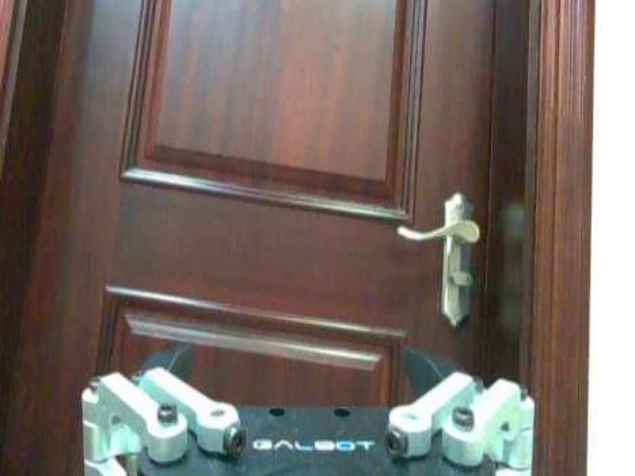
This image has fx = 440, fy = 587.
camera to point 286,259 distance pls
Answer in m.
Around 0.652m.
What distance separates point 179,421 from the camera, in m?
Around 0.135m.
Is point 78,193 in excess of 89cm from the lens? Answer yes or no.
No.
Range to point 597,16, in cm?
Around 62.5cm.
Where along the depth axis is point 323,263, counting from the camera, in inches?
Around 25.9in.
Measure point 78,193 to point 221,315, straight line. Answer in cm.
Around 25.5cm.
